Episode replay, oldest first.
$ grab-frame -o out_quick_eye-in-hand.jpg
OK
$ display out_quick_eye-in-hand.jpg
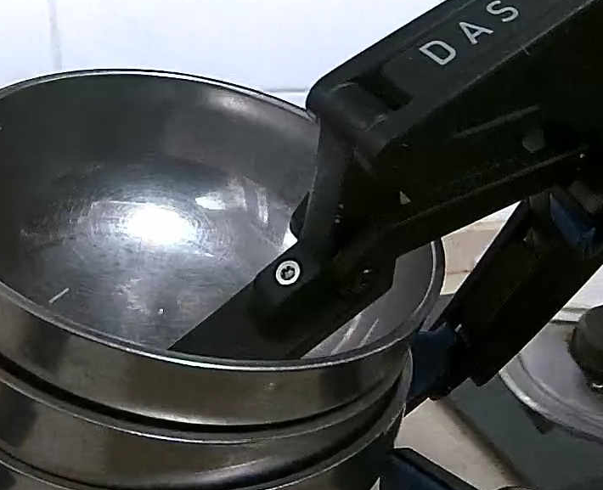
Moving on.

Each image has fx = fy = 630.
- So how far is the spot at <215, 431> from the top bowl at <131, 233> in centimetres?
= 8.1
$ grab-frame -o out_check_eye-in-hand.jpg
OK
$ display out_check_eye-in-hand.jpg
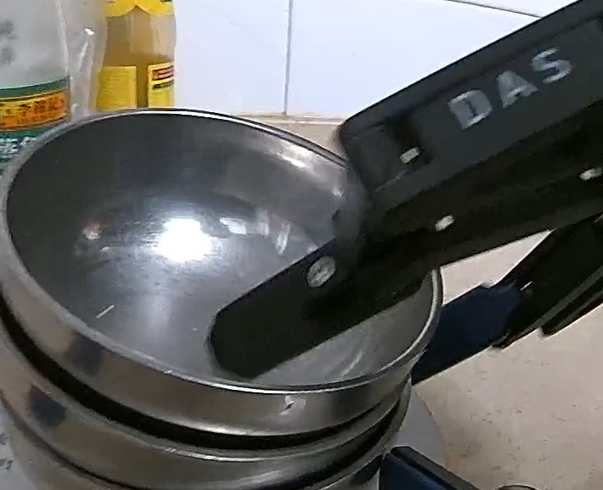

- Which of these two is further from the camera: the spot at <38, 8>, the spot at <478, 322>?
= spot at <38, 8>
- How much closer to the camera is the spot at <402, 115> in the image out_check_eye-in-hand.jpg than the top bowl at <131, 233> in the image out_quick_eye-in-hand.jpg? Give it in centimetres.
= 5.4
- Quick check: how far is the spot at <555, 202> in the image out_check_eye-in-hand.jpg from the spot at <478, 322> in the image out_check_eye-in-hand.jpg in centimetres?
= 9.0
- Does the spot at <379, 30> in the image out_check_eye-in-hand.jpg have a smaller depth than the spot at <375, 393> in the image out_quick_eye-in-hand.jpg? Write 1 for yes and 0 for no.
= 0
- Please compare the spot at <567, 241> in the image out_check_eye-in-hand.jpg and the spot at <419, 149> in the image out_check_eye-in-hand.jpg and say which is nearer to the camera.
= spot at <419, 149> in the image out_check_eye-in-hand.jpg
